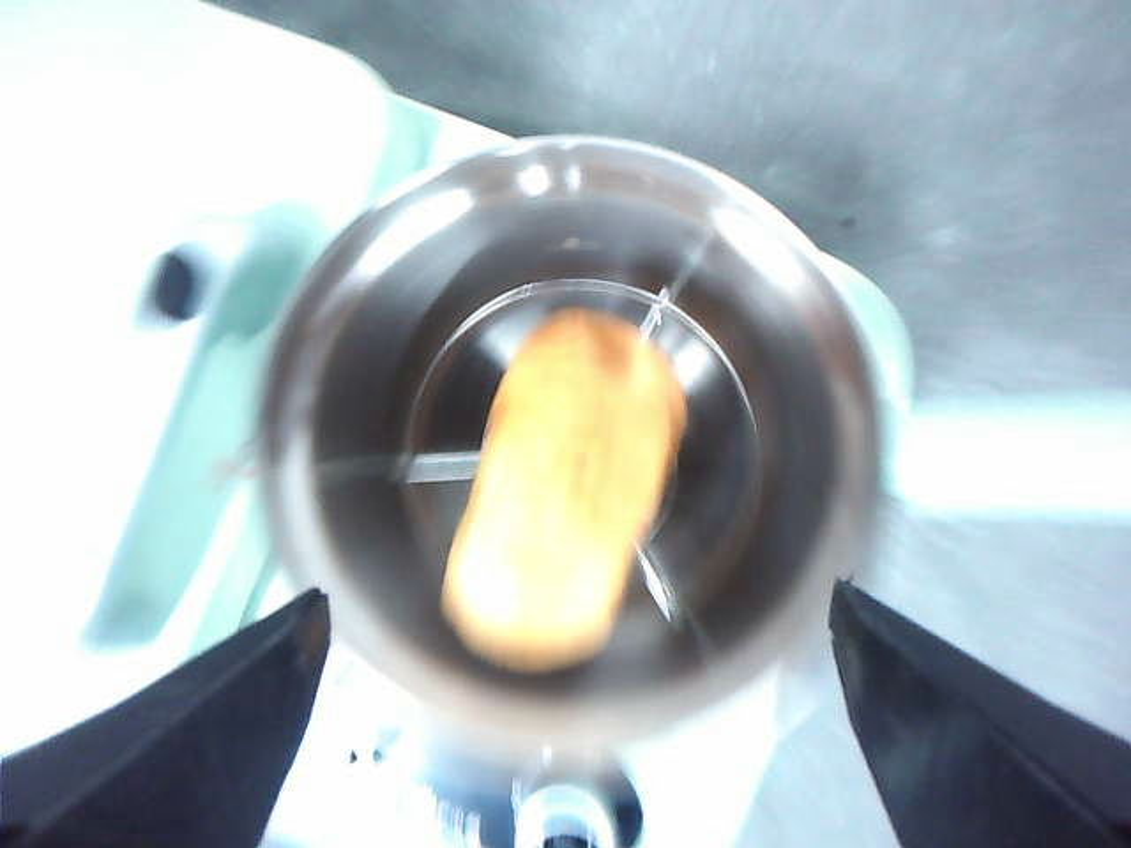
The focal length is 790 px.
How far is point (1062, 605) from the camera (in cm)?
32.0
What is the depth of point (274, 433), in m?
0.204
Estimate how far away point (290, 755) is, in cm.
10.9
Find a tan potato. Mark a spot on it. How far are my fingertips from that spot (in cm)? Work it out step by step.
Where the fingertips would meet: pixel (586, 612), depth ≈ 12.3 cm
Tan potato: pixel (561, 490), depth ≈ 19.4 cm
Forward = object depth - fingertip depth = 19.4 - 12.3 = 7.1 cm
Right of the fingertips ≈ -0.6 cm
Down from the fingertips ≈ -1.3 cm
Total distance = √(forward² + right² + down²) = √(7.1² + (-0.6)² + (-1.3)²) = 7.2 cm
